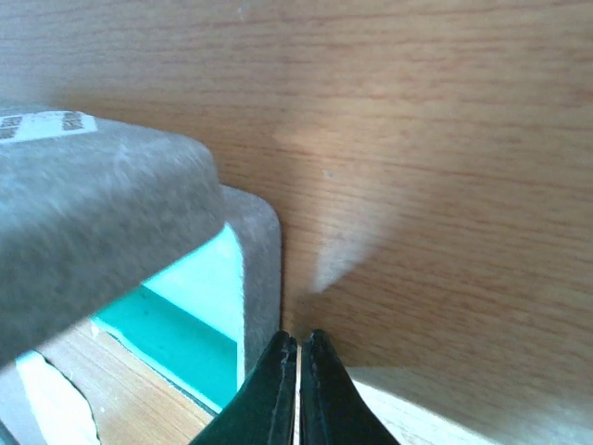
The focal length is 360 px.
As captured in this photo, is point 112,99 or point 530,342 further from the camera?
point 112,99

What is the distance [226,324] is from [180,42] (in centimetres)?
8.0

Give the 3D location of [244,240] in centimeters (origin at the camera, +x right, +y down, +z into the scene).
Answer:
(-1.1, 0.4, 7.5)

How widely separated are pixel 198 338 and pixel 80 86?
0.095 meters

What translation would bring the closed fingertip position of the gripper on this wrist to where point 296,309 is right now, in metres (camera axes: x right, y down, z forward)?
(-0.002, -0.009, 0.001)

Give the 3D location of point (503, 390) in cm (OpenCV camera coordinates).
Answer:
(4.1, 3.3, 7.0)

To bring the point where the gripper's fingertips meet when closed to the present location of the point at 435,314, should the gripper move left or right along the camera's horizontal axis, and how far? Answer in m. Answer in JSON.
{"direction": "right", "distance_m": 0.027}

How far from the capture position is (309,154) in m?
0.079

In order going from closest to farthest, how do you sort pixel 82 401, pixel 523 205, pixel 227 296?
pixel 523 205 < pixel 227 296 < pixel 82 401

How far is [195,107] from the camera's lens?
3.72 inches

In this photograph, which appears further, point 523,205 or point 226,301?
point 226,301

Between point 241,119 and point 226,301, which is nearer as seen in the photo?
point 241,119

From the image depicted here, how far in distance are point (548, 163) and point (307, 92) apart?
0.045 metres

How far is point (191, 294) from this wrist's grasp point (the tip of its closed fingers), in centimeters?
4.3

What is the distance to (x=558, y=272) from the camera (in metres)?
0.058

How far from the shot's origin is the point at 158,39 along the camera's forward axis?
95 mm

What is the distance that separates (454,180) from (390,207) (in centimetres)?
1.3

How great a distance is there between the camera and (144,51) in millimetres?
100

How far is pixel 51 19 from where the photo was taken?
121 millimetres

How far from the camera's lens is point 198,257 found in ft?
0.356

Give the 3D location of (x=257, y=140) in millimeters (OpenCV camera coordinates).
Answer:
(-9, -19, 86)

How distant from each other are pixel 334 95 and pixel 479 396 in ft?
0.222

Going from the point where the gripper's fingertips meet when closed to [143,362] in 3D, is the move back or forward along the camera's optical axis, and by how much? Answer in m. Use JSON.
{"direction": "forward", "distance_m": 0.070}

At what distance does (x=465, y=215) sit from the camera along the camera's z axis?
0.210 feet

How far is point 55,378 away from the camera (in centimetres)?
26.7

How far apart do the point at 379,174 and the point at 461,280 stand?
25 mm

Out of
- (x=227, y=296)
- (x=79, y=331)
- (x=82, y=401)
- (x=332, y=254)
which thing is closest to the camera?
(x=332, y=254)
